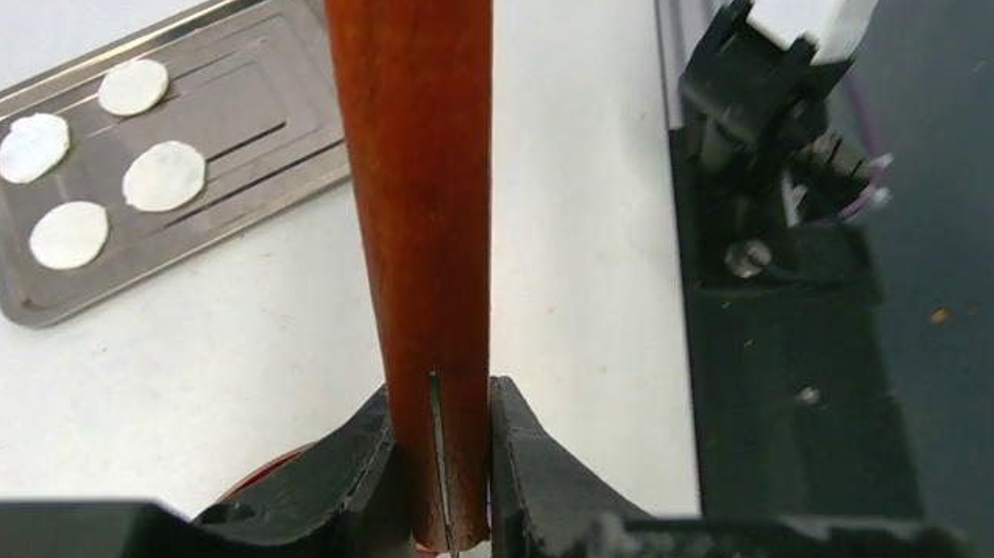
object width the neat round disc @ <71, 233>: 2.6 inches
spatial distance the metal tray @ <250, 106> to the neat round disc @ <71, 233>: 7.1 inches
